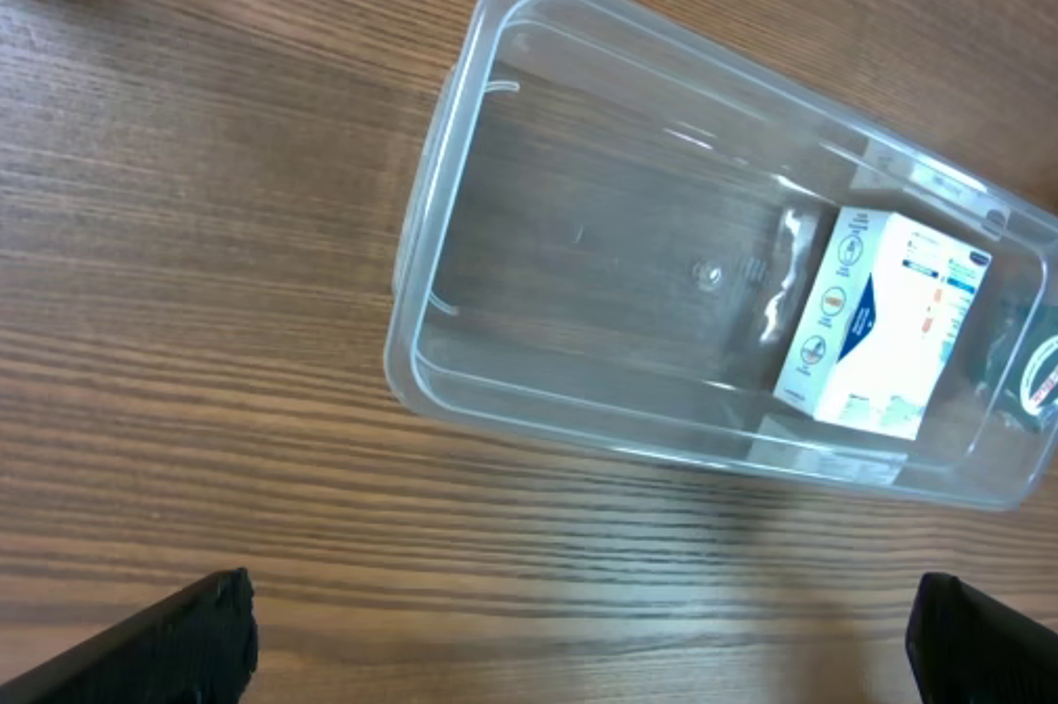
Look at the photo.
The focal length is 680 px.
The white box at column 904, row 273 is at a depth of 32.8 cm.
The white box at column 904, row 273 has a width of 7.8 cm.
